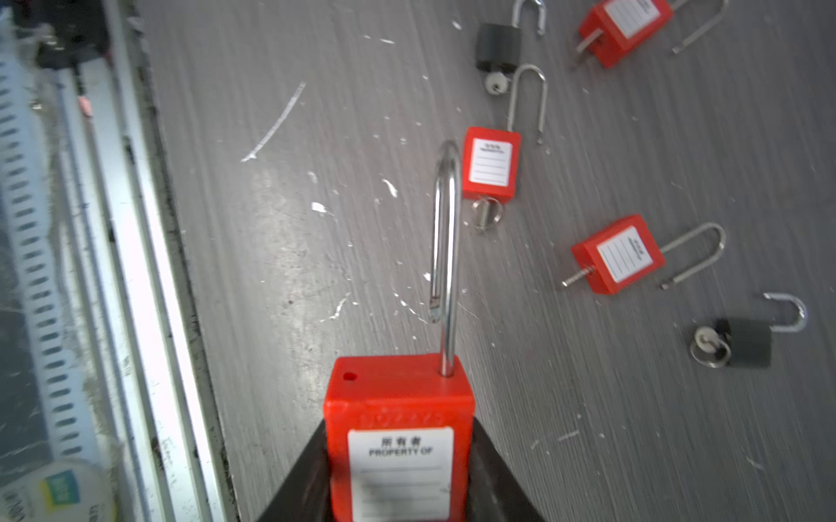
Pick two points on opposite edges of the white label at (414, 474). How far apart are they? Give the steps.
Actual size ≈ 2.7 cm
Edges: (350, 476), (451, 473)
Size in pixels = √((451 − 350)² + (476 − 473)²) = 101 px
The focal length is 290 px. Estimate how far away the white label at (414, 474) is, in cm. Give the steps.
Distance from the camera = focal length × actual size ÷ size in pixels = 290 × 2.7 ÷ 101 = 7.8 cm
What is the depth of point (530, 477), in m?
0.225
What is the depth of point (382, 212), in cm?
23.7
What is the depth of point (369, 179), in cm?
23.8
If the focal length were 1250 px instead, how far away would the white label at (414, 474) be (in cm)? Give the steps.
Distance from the camera = focal length × actual size ÷ size in pixels = 1250 × 2.7 ÷ 101 = 33.4 cm
